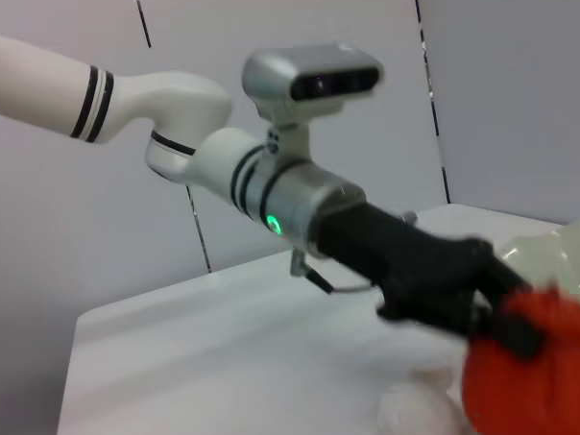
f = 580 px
Q1. How far away does point 168,276 sit from the point where this was shot?
A1. About 85.0cm.

Q2. How far off is point 87,383 from whoever took this picture?
A2. About 57.1cm.

Q3. Figure out whether point 181,173 or point 442,243 is nearer the camera.
A3. Point 442,243.

